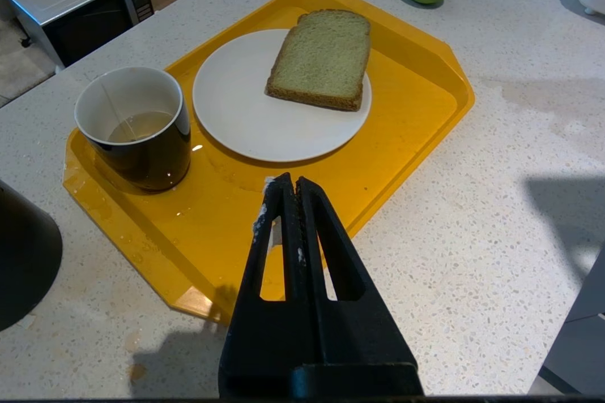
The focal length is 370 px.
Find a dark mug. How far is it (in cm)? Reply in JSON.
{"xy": [144, 147], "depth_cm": 29.7}
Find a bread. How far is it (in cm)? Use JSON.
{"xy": [318, 69], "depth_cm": 41.6}
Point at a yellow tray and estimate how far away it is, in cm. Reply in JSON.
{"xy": [180, 229], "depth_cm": 35.6}
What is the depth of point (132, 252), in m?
0.32
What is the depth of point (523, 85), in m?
0.45
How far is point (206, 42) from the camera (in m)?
0.46
